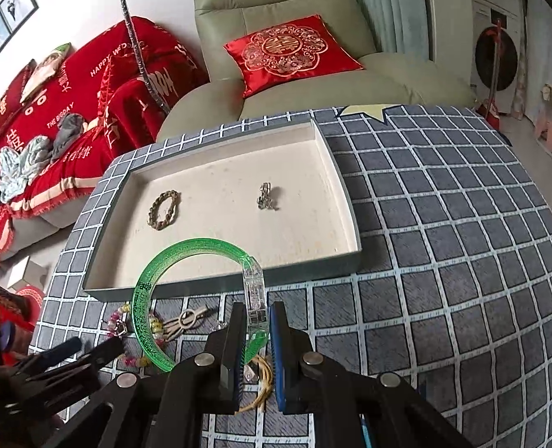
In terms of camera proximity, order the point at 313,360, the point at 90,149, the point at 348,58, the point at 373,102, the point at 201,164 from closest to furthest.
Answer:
the point at 313,360 < the point at 201,164 < the point at 373,102 < the point at 348,58 < the point at 90,149

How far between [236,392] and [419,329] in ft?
0.559

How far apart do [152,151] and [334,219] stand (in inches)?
14.96

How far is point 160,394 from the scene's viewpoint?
56 mm

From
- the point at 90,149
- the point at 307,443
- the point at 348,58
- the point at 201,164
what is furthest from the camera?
the point at 90,149

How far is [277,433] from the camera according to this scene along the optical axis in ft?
0.456

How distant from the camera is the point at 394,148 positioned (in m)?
0.304

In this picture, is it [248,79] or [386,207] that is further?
[248,79]

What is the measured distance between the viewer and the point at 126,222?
317 millimetres

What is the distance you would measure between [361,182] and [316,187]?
0.053m

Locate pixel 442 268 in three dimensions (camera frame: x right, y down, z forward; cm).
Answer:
(15.3, 3.6, 19.3)

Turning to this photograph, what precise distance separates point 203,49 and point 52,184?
98.9 cm

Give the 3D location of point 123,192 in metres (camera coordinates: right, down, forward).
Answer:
(-0.226, -0.051, 0.329)

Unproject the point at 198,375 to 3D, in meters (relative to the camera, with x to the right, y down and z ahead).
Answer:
(-0.022, 0.043, 0.061)

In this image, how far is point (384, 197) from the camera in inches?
10.08

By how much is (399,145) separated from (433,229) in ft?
0.469

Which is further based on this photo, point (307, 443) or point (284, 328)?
point (307, 443)

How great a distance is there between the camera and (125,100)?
0.704m

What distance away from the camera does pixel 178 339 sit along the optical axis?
0.202 m

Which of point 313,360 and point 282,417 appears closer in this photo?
point 313,360

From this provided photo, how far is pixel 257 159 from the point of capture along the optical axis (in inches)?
13.14

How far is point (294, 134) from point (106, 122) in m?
0.790

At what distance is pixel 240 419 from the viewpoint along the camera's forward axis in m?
0.150
